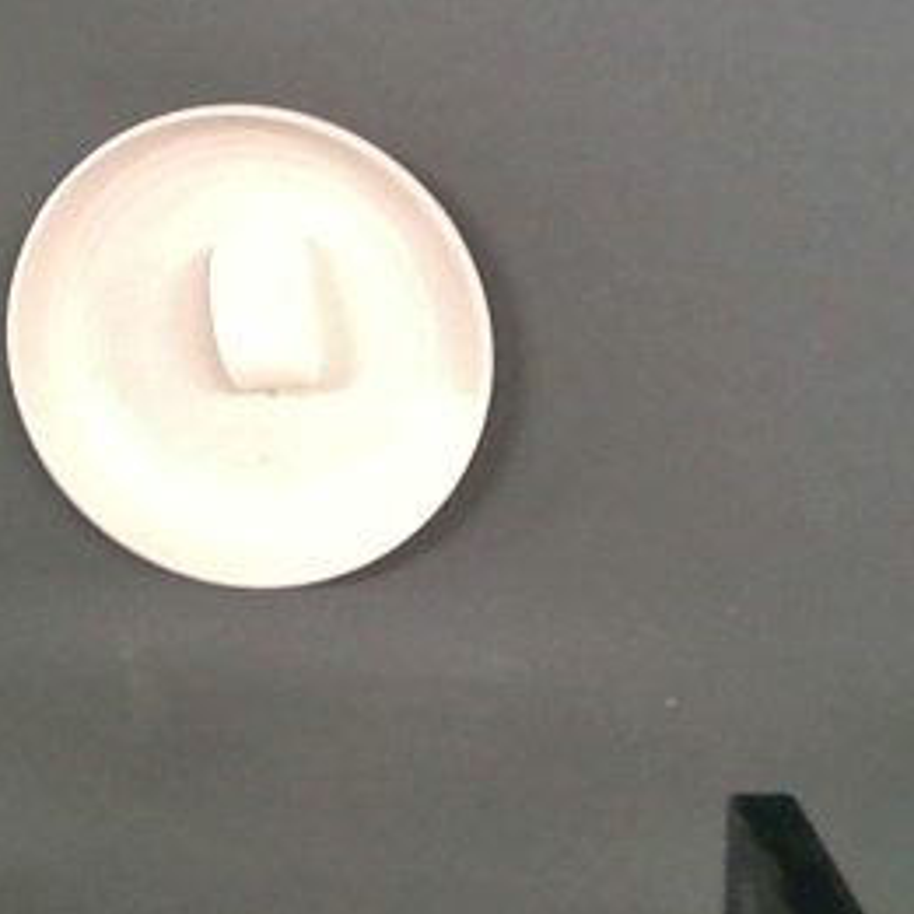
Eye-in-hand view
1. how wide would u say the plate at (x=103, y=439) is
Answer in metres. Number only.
0.196
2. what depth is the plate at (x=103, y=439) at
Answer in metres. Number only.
0.566
